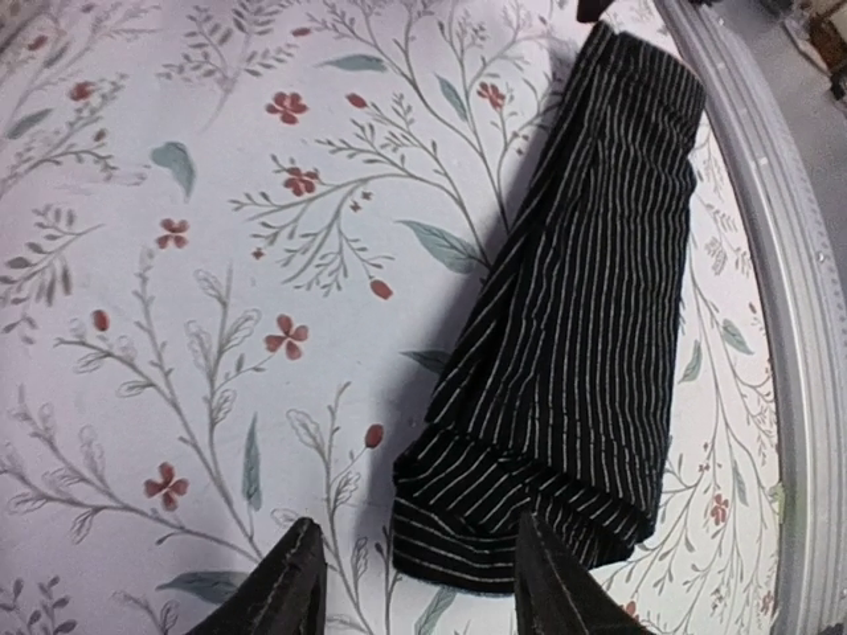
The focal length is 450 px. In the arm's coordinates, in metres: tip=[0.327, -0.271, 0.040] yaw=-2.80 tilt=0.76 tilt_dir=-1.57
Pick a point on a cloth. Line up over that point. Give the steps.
Cloth: at (548, 417)
Where the gripper would land: (389, 515)
Gap right in the image ~ 0.050 m
Gap up in the image ~ 0.029 m
Image right, in the arm's axes = (cos(yaw), sin(yaw)) = (cos(-2.80), sin(-2.80)) = (-0.942, -0.335)
Image up, in the arm's axes = (-sin(yaw), cos(yaw)) = (0.335, -0.942)
Move = gap right * image right + gap up * image up = 0.050 * (-0.942, -0.335) + 0.029 * (0.335, -0.942) = (-0.037, -0.044) m
Target = tip + move = (0.327, -0.271) + (-0.037, -0.044) = (0.290, -0.315) m
Length of the move = sqrt((-0.037)**2 + (-0.044)**2) = 0.057 m
Lined up before the move (within 0.02 m)? 0.057 >= 0.02, so no
